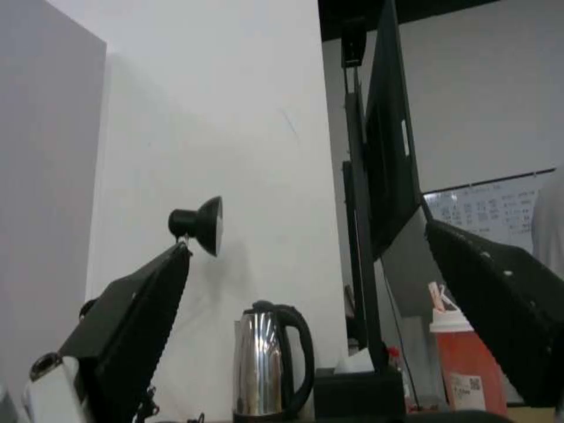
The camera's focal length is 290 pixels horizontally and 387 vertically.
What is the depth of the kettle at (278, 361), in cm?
71.0
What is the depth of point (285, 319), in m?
0.701
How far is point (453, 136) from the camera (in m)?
2.588
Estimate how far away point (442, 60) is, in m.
2.734
